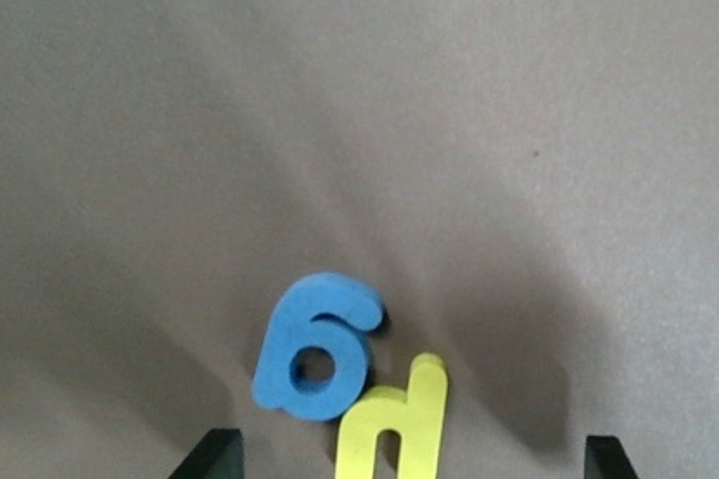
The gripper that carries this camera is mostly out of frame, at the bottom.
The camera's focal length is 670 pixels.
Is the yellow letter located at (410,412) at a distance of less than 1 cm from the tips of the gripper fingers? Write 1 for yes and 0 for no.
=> 0
